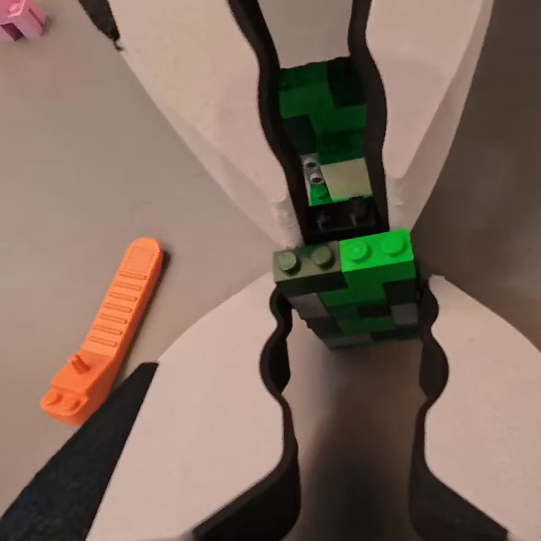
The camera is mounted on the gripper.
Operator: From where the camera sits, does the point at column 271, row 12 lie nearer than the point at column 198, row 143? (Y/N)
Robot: N.
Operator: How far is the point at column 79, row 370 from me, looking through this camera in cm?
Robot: 17.2
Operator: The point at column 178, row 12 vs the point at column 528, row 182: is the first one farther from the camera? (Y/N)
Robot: N.
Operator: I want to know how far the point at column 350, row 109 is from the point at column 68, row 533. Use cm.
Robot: 11.6
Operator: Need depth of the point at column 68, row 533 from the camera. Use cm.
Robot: 6.5
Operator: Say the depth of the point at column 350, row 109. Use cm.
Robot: 13.2
